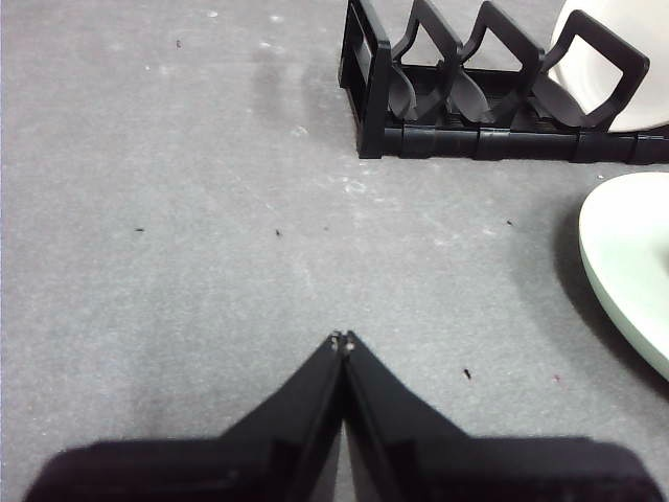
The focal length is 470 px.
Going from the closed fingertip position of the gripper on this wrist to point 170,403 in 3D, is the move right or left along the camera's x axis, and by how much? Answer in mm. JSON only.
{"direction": "left", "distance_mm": 69}

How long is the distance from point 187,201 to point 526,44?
24.8cm

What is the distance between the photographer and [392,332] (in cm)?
23.0

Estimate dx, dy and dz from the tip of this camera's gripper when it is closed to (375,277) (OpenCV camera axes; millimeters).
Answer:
(18, -13, 122)

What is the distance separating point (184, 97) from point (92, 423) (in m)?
0.26

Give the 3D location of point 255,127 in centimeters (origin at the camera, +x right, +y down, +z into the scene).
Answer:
(-6.3, -9.1, 34.7)

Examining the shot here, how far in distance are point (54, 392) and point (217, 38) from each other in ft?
1.20

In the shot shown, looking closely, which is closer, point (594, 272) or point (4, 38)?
point (594, 272)

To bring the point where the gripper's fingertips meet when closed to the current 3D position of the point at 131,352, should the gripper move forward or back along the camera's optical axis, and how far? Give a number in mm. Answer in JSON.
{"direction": "forward", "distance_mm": 74}

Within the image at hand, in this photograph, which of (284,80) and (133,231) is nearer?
(133,231)

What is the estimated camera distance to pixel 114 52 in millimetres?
401

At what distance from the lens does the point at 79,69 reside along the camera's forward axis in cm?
37.5

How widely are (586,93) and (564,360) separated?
0.831 feet

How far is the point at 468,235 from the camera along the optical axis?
11.37 inches

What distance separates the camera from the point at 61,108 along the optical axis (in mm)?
333

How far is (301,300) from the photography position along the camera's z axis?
0.24 m

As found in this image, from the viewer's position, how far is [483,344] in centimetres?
23.1

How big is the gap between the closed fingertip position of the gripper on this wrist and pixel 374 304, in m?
0.11

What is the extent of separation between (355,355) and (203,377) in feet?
0.37

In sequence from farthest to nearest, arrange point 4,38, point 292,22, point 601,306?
point 292,22
point 4,38
point 601,306

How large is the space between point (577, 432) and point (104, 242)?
24.4 centimetres

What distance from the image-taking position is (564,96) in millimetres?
389

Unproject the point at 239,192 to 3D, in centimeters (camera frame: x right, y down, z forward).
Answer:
(-6.3, -3.6, 29.1)

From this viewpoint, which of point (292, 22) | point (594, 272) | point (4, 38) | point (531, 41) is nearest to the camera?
point (594, 272)

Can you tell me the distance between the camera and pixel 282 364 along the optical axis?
21.1 cm

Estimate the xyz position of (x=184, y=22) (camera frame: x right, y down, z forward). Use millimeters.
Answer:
(-154, -224, 467)

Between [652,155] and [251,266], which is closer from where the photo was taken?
[251,266]
